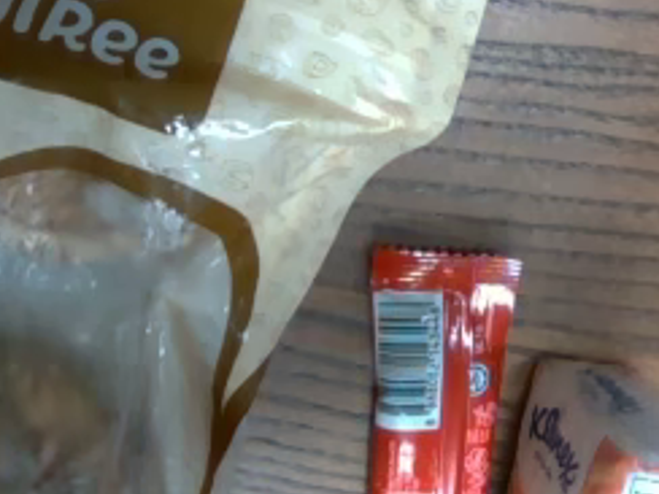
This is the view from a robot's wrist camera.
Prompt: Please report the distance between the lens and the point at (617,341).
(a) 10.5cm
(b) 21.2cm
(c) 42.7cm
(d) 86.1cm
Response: (b) 21.2cm

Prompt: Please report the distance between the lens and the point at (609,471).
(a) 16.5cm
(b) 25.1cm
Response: (a) 16.5cm

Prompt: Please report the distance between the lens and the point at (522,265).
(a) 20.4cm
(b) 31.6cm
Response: (a) 20.4cm

